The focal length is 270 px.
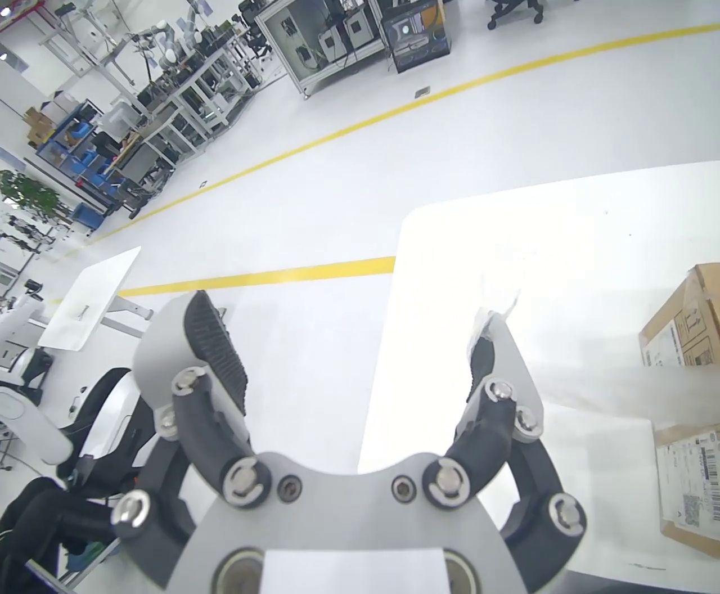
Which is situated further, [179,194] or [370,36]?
[179,194]

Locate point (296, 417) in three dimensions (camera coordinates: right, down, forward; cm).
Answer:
(-23.8, 52.6, 119.1)

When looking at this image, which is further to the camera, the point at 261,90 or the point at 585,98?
the point at 261,90

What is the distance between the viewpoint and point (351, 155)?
6.545 ft

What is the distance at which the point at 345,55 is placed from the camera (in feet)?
8.389

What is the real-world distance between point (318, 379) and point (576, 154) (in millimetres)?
1585

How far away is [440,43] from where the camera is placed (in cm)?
203.8

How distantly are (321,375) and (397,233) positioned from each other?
82.5cm

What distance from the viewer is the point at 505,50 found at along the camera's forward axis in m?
1.775

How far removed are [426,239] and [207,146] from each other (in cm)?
451.4

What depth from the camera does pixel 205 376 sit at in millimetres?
82

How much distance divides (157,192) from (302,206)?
3390mm

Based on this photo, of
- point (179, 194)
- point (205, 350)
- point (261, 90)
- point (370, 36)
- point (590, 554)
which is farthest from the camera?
point (261, 90)

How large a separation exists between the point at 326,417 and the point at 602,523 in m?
0.972

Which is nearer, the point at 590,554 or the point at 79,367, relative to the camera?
the point at 590,554

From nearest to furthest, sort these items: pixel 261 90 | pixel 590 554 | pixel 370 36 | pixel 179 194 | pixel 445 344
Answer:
pixel 590 554
pixel 445 344
pixel 370 36
pixel 179 194
pixel 261 90

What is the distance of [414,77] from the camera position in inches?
83.80

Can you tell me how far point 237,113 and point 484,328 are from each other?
501.6cm

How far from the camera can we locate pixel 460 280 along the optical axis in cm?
49.2

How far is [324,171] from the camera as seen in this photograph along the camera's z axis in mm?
2064

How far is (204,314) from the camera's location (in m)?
0.102

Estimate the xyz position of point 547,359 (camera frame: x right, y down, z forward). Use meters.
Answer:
(0.283, 0.086, 0.374)

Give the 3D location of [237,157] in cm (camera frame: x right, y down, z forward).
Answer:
(-130.3, -164.4, 305.2)
